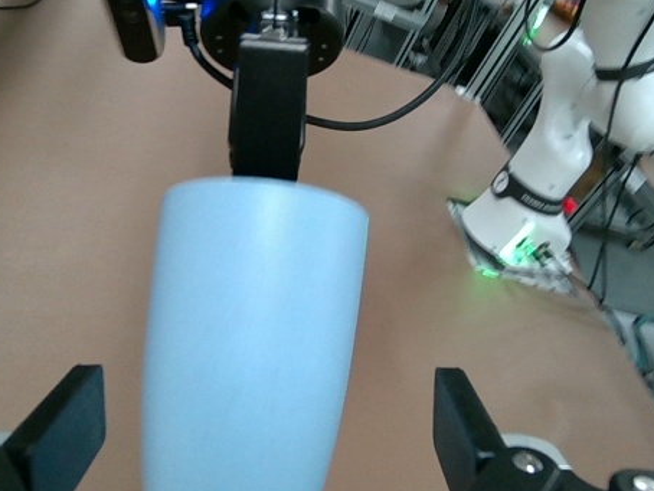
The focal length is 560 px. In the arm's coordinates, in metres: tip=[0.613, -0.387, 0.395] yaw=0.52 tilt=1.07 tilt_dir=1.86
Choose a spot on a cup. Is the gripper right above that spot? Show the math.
Cup: at (252, 349)
Where the gripper would land: (239, 430)
Offset right in the image ≈ -0.002 m
Offset up in the image ≈ 0.021 m
Image right, in the arm's axes = (cos(yaw), sin(yaw)) = (cos(0.52), sin(0.52)) = (0.868, 0.497)
Image up, in the arm's axes = (-sin(yaw), cos(yaw)) = (-0.497, 0.868)
Move = offset right × image right + offset up × image up = -0.002 × (0.868, 0.497) + 0.021 × (-0.497, 0.868) = (-0.012, 0.017) m
Goal = tip + move = (0.613, -0.387) + (-0.012, 0.017) = (0.601, -0.370) m
Length of the move = √((-0.012)² + 0.017²) = 0.021 m
Lined up (within 0.02 m)? 0.021 ≥ 0.02, so no
